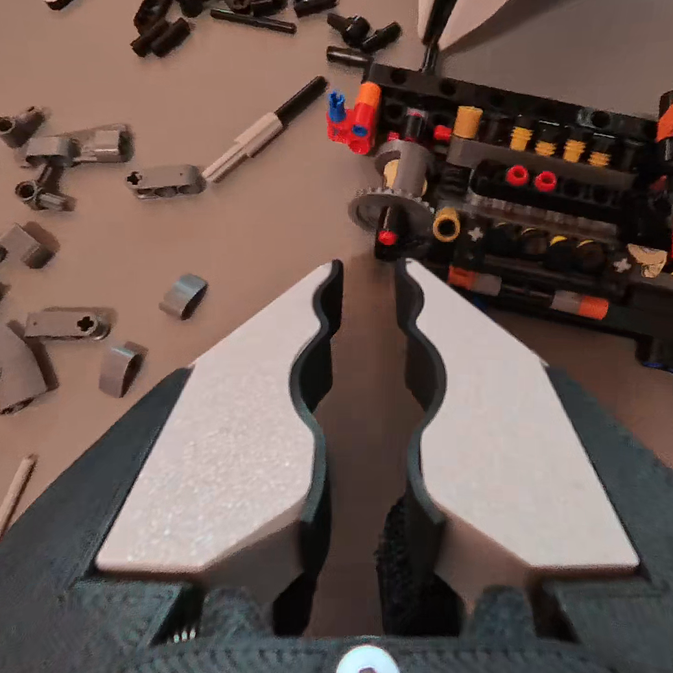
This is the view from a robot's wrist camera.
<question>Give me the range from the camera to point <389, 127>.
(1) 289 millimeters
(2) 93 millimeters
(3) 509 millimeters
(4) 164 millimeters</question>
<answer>(4)</answer>
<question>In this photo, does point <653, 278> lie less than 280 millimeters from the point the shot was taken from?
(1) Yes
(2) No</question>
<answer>(1)</answer>
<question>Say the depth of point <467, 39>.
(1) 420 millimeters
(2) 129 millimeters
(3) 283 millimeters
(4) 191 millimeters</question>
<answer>(4)</answer>
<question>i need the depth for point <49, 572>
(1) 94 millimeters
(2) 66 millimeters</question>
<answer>(2)</answer>
